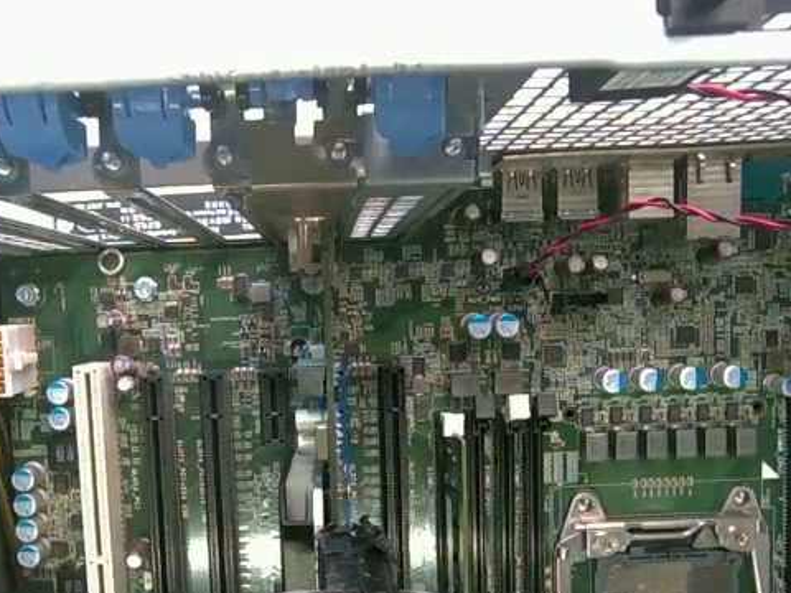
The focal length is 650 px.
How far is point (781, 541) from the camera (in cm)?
22.9
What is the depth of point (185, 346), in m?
0.227
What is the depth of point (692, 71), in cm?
8.4
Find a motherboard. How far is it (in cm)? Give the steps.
Pixel: (554, 435)
Edges: (12, 404), (786, 449)
Apparent span = √((786 - 12)² + (449 - 404)²) = 775 px
Real span ≈ 27.4 cm
Depth = focal length × real span / apparent span = 650 × 27.4 / 775 = 23.0 cm
